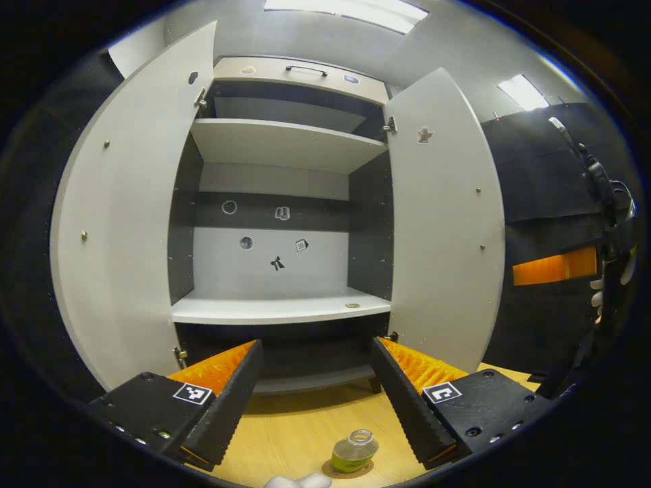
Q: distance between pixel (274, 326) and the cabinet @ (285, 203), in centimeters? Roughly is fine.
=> 43 cm
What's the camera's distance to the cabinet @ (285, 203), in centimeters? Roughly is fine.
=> 64 cm
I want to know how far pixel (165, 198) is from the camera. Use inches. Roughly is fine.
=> 11 in
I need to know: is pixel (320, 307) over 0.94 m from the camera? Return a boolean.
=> false
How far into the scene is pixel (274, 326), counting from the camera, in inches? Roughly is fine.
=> 24 in
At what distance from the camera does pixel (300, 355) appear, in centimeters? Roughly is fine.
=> 52 cm
